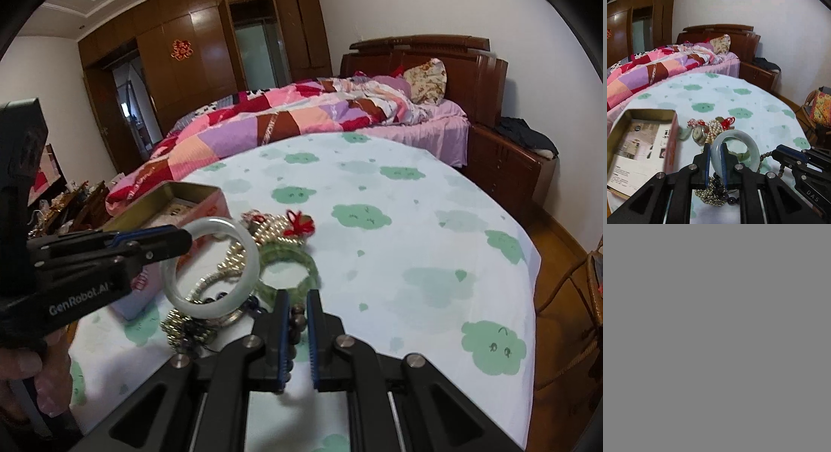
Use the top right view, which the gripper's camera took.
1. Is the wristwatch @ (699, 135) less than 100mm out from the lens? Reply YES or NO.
NO
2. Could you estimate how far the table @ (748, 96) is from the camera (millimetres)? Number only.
366
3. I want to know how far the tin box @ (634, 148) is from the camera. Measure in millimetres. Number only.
167
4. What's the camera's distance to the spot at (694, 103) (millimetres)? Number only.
314
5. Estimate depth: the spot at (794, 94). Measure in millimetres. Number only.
1405
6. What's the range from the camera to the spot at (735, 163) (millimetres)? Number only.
84
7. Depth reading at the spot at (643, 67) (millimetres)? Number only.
659
